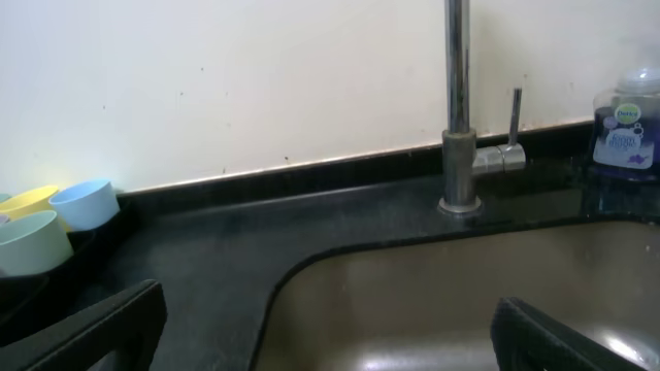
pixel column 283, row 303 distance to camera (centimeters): 35.5
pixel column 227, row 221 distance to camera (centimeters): 50.9
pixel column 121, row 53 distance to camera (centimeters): 46.9
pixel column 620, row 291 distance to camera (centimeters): 37.8
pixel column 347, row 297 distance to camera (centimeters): 41.2
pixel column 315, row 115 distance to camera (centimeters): 49.4
